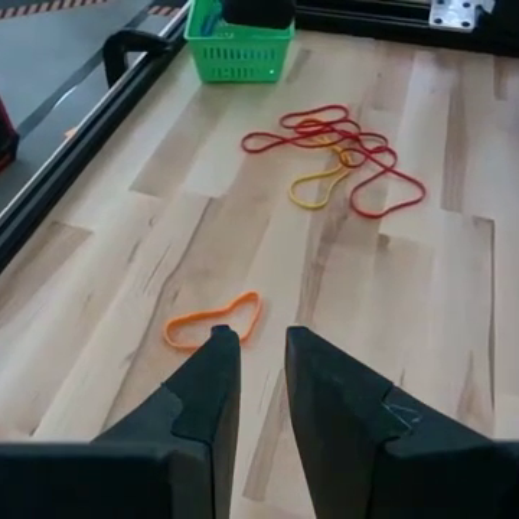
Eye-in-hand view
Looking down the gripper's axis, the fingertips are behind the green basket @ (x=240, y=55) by 438mm.
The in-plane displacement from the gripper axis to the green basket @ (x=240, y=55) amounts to 9mm to the right and 94mm up.
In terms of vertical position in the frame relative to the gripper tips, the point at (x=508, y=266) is further up.
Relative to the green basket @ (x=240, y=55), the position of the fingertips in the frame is lower.
